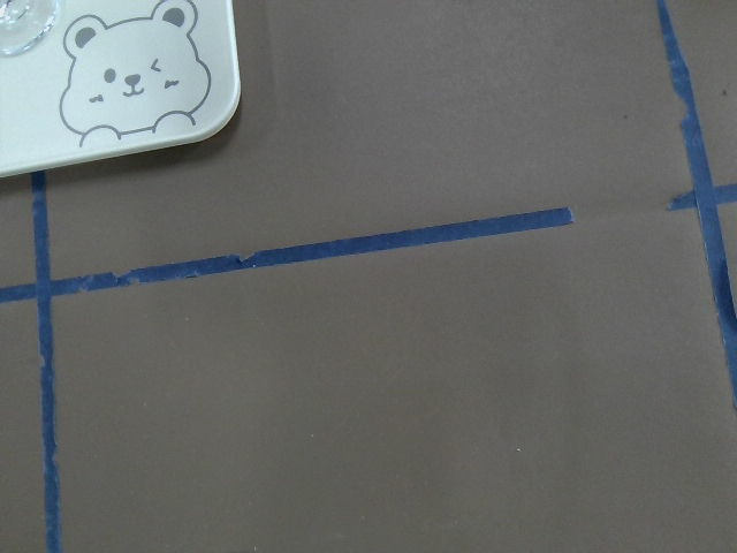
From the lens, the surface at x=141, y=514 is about 12 inches away.
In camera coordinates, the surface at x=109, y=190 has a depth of 13 inches.
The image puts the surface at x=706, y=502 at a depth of 11 inches.
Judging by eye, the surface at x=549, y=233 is 12 inches from the camera.
